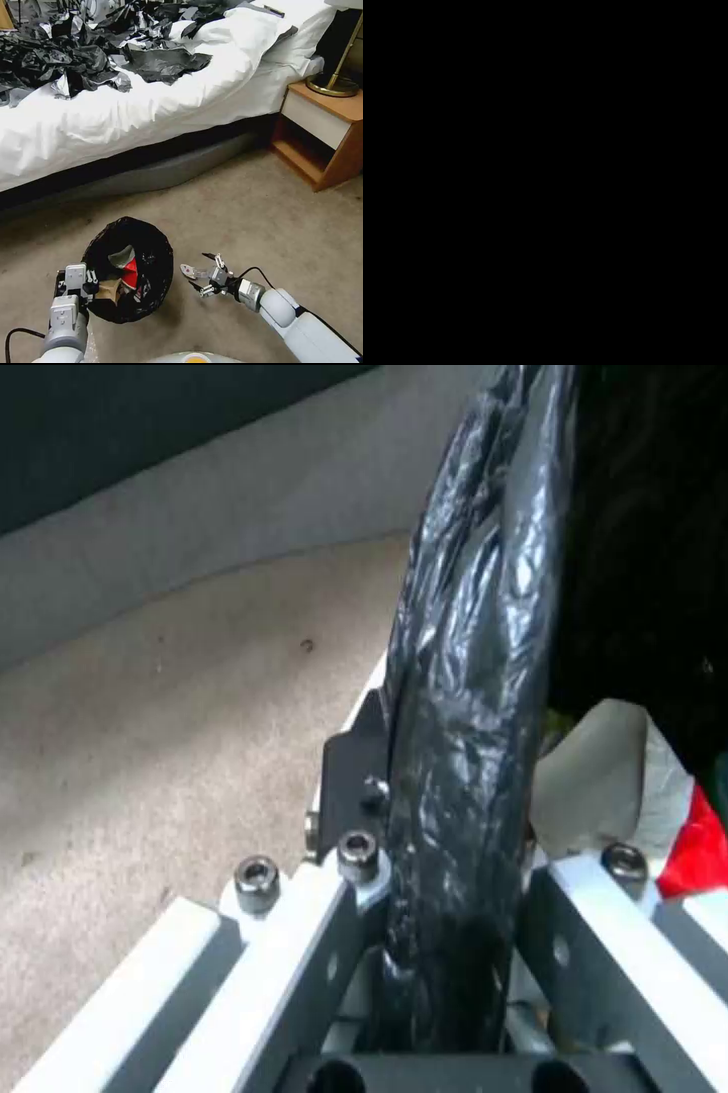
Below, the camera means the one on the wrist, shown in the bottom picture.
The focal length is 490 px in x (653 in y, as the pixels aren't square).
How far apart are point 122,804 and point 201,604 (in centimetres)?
22.3

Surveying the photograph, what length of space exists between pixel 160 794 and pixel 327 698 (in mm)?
178

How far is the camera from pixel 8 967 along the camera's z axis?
406 mm

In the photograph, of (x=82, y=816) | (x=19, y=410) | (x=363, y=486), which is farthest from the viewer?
(x=363, y=486)

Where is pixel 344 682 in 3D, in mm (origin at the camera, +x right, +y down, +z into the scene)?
(-21, -36, 498)

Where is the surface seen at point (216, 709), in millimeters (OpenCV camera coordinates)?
(-160, -15, 519)

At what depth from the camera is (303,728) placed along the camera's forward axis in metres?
0.476

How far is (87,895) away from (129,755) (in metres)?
0.122

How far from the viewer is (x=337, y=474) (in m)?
0.559

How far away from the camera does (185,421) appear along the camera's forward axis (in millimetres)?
421

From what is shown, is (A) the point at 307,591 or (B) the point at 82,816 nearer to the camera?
(B) the point at 82,816

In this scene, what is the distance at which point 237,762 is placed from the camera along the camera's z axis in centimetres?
47.2

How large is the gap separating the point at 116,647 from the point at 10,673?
0.152 meters

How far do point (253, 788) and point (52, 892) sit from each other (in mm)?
201

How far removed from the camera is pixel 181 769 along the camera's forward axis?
0.483m

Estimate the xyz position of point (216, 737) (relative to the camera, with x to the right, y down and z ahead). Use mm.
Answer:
(-152, 6, 496)

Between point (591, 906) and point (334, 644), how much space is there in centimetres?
46.0

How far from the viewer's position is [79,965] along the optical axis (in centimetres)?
39.6

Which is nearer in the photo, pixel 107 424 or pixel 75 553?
pixel 107 424

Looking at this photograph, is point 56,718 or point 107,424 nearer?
point 107,424

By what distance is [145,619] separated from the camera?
0.612 metres

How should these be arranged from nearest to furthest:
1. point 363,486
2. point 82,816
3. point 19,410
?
point 19,410 → point 82,816 → point 363,486

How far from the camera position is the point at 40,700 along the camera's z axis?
22.56 inches
